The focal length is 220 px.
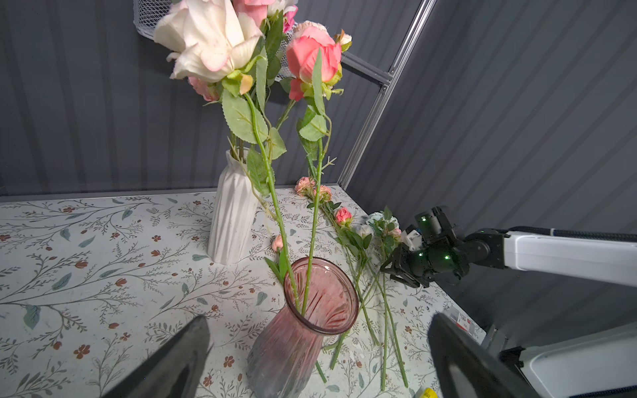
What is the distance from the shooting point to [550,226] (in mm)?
578

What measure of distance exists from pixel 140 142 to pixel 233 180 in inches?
12.61

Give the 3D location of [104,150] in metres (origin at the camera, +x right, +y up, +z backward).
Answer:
(-0.487, 0.103, -0.504)

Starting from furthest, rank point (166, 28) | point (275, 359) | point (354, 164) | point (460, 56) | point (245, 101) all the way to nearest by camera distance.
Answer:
1. point (354, 164)
2. point (460, 56)
3. point (275, 359)
4. point (245, 101)
5. point (166, 28)

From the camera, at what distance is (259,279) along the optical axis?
507 mm

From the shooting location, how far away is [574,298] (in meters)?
0.56

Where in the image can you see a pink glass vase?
(303,327)

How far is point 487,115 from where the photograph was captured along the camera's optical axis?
0.66 meters

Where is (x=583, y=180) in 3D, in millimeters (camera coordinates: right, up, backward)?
(632, 43, -530)

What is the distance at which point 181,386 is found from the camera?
0.260 feet

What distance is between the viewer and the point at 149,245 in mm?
468

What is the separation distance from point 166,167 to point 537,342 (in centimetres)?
111.5

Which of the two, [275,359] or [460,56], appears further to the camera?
[460,56]

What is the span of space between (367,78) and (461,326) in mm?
796

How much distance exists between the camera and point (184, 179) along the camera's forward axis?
651mm

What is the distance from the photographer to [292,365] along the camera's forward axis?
0.30 meters

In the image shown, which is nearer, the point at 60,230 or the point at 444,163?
the point at 60,230

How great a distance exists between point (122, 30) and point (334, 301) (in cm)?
58.6
